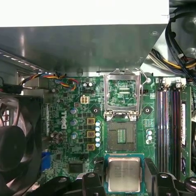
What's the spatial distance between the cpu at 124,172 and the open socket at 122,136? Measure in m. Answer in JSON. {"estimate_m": 0.085}
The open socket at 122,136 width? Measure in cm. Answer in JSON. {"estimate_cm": 4.2}
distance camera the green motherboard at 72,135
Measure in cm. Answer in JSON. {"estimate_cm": 22.7}
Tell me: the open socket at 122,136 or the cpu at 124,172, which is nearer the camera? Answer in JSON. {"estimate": "cpu"}
